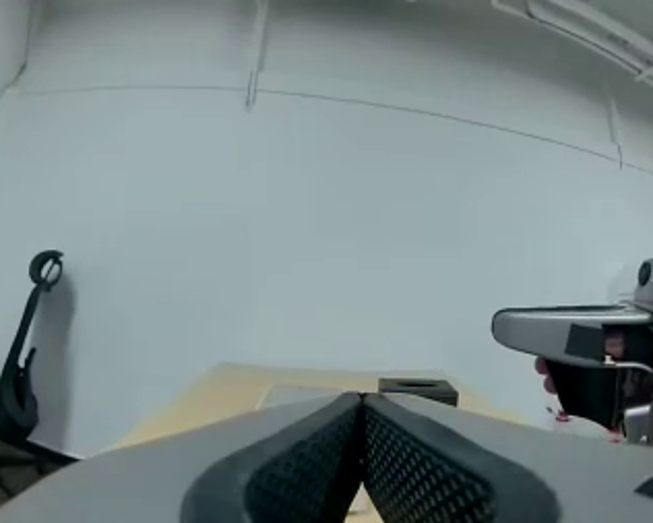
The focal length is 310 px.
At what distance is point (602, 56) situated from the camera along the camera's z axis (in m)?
1.752

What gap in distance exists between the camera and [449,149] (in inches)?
61.09

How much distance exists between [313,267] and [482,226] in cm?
91.2

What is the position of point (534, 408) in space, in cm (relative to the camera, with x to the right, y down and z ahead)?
(111.6, 83.1, 142.1)

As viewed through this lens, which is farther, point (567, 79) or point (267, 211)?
point (567, 79)

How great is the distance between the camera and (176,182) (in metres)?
1.454

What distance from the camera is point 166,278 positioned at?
1406 mm

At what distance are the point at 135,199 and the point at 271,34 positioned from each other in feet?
3.987

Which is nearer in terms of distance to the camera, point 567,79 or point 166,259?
point 166,259

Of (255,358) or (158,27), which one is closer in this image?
(255,358)

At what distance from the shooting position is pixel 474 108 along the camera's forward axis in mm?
1593

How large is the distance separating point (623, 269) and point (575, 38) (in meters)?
1.539

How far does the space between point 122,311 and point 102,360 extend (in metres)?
0.273

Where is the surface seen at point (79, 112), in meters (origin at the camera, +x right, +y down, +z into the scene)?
(-1.454, -0.828, 1.464)

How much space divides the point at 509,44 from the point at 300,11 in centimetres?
146.5

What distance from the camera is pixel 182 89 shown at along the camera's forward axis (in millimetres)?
1508

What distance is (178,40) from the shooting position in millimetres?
1541

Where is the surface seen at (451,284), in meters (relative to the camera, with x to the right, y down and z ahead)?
(0.619, 0.119, 1.472)

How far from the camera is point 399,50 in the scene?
1612 millimetres

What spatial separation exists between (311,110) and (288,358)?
1.243 meters

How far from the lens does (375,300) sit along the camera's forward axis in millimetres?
1444
